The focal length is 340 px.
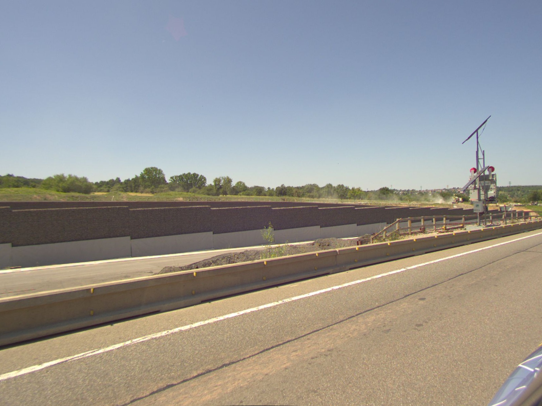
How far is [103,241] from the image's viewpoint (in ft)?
108

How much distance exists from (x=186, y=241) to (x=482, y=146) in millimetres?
30086

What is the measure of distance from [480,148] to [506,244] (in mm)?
8918

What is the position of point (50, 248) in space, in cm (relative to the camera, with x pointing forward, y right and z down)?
(2999, -2009, 397)

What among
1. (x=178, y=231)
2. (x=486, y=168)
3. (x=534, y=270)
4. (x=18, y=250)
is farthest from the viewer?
(x=178, y=231)

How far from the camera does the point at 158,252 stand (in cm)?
3661

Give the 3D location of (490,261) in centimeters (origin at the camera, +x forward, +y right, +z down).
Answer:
(873, 554, 142)

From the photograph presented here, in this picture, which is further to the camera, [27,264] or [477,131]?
[27,264]

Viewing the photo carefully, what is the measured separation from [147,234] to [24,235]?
435 inches

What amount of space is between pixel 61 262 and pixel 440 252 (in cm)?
3193

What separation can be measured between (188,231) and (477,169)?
29.5m

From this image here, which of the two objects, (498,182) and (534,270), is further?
(498,182)

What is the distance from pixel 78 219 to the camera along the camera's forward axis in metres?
31.7

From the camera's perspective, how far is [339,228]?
57.4m

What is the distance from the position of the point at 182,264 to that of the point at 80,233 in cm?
1291

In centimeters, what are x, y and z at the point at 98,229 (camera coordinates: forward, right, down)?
(3291, -1722, 253)

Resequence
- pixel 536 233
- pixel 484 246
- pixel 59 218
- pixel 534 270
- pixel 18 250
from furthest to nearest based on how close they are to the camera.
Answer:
pixel 59 218, pixel 18 250, pixel 536 233, pixel 484 246, pixel 534 270

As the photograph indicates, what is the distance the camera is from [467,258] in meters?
9.29

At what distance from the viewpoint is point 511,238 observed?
48.8ft

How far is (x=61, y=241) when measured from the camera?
30821mm

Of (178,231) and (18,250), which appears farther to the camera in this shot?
(178,231)

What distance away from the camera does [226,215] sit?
4280 cm

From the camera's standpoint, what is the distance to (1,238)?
27916mm
